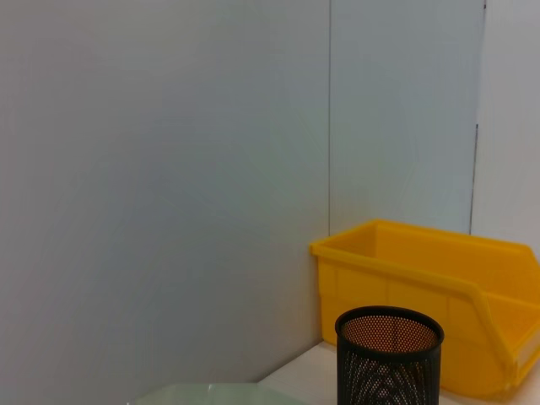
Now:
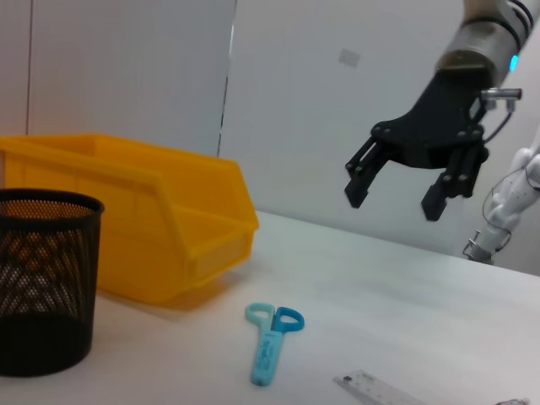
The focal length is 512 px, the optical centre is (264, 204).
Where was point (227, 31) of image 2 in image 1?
[473, 87]
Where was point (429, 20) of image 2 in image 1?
out of view
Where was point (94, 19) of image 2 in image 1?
[370, 124]
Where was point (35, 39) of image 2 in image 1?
[332, 157]
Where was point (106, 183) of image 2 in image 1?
[417, 287]
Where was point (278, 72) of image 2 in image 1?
[535, 120]
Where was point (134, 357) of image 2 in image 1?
out of view
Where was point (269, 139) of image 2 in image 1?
[530, 189]
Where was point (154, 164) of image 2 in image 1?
[437, 248]
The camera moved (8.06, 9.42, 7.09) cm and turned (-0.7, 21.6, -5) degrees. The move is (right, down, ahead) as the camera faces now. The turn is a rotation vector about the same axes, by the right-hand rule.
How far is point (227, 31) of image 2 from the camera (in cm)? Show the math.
In image 1: (473, 87)
Lens distortion: small
Corrected for the turn = (473, 87) rotated by (0.7, -21.6, 5) degrees = (279, 99)
Parallax in y = 99 − 31 = 68 px
Pixels from centre = 99 − 204 = -105 px
Depth = (focal length × move down − pixels from centre × move ahead) ÷ parallax = (512 × 9.42 − (-105) × 7.09) ÷ 68 = (4823.04 − (-744.45)) ÷ 68 = 5567.49 ÷ 68 = 81.9 cm
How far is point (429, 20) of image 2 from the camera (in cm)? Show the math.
In image 1: out of view, so can't triangulate
Estimated depth ≈ 74.1 cm
